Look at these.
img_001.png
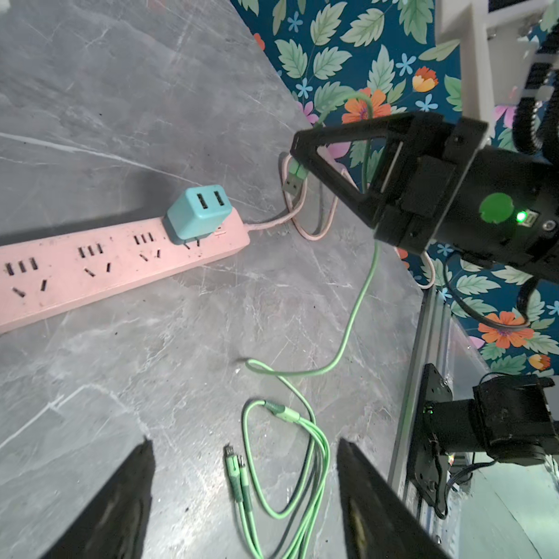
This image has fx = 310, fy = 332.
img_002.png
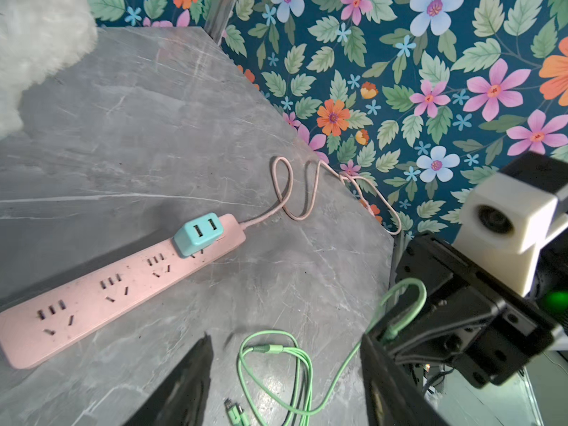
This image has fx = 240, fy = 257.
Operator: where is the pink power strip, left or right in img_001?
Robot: left
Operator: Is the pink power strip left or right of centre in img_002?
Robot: left
